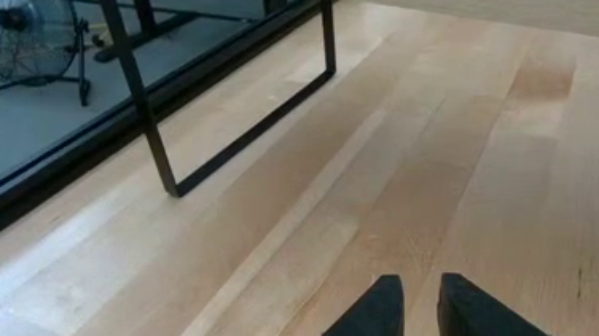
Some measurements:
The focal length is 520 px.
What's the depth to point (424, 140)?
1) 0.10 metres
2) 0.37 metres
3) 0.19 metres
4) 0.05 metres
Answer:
2) 0.37 metres
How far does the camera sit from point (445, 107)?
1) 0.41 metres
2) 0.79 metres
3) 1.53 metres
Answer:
1) 0.41 metres
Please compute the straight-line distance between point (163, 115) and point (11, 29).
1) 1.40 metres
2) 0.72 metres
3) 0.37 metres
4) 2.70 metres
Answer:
4) 2.70 metres
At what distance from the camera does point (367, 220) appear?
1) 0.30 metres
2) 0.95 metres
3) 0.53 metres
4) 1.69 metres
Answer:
1) 0.30 metres
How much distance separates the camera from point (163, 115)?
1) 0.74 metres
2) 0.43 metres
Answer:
2) 0.43 metres
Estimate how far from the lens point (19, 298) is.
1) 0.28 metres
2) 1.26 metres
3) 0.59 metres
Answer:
1) 0.28 metres
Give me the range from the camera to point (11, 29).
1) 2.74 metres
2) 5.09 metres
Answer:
1) 2.74 metres
